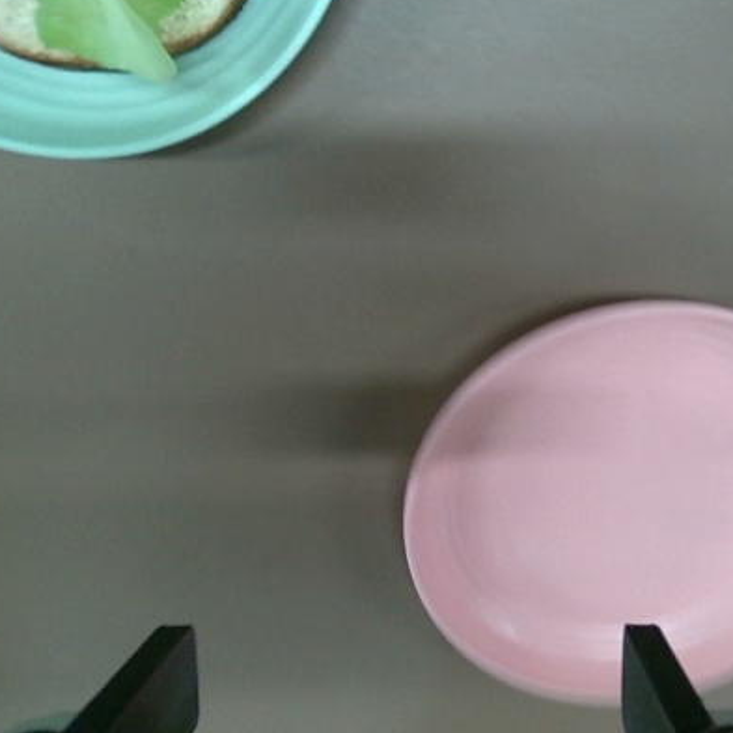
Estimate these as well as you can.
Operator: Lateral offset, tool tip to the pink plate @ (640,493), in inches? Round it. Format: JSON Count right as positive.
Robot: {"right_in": 4}
